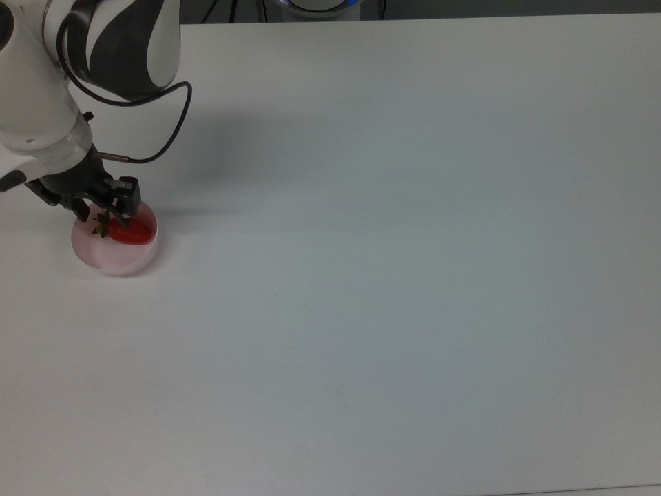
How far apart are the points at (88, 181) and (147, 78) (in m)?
0.184
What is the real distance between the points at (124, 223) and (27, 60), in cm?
31.8
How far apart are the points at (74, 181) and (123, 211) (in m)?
0.112
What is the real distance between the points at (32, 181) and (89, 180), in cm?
9.7
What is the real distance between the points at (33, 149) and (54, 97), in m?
0.069
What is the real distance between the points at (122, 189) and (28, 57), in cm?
23.2
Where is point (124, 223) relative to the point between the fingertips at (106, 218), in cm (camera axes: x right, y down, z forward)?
3.2, 0.8, -1.6
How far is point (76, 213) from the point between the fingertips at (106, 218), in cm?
4.0
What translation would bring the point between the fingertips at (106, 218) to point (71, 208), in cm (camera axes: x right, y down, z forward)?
-3.1, -1.1, -3.6
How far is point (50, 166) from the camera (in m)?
0.674
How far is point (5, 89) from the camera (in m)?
0.567
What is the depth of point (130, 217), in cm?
85.0
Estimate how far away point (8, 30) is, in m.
0.548
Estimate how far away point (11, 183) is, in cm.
66.7
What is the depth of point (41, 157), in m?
0.656
